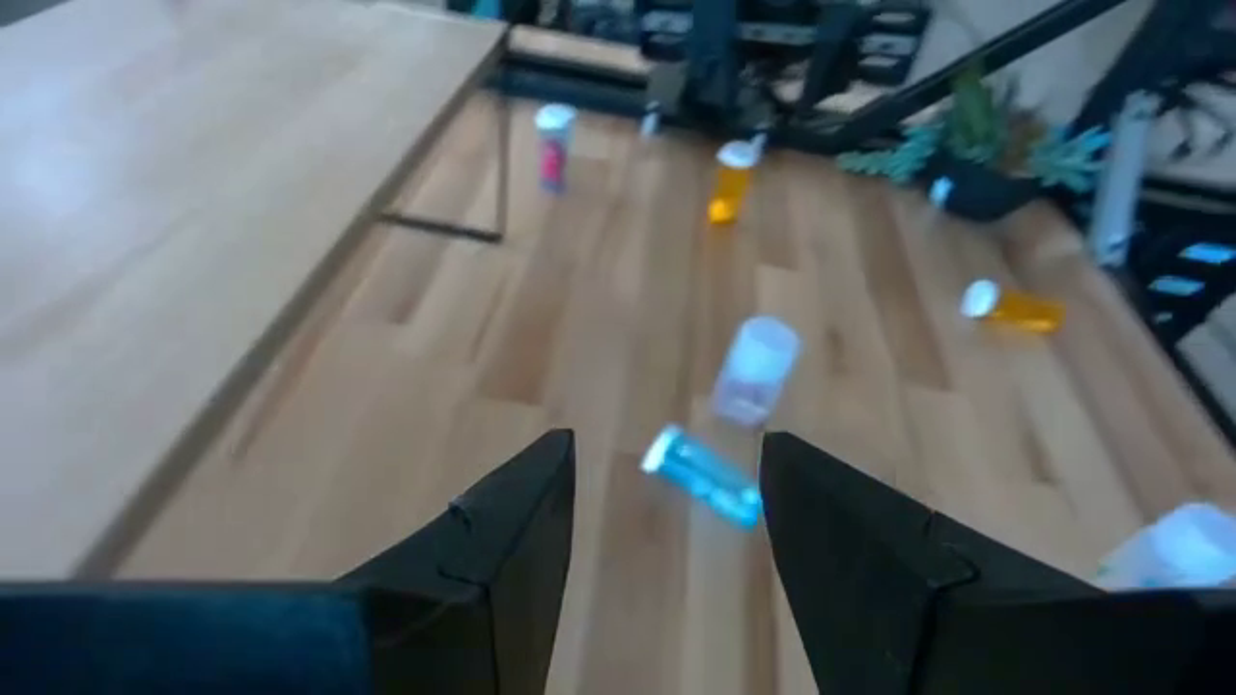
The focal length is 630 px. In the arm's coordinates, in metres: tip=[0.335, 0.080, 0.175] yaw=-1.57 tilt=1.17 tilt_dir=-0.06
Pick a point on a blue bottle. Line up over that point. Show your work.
Blue bottle: at (700, 475)
Spot straight below the gripper: below the picture
Error right in the picture ≈ 0.052 m
Error up in the picture ≈ 0.124 m
Picture right, in the arm's axes = (cos(yaw), sin(yaw)) = (cos(-1.57), sin(-1.57)) = (0.001, -1.000)
Picture up, in the arm's axes = (-sin(yaw), cos(yaw)) = (1.000, 0.001)
Move = error right × picture right + error up × picture up = 0.052 × (0.001, -1.000) + 0.124 × (1.000, 0.001) = (0.124, -0.052) m
New position = tip + move = (0.335, 0.080) + (0.124, -0.052) = (0.459, 0.028) m
Length of the move = √(0.124² + (-0.052)²) = 0.134 m
Already lined up (within 0.02 m)? 0.134 ≥ 0.02, so no
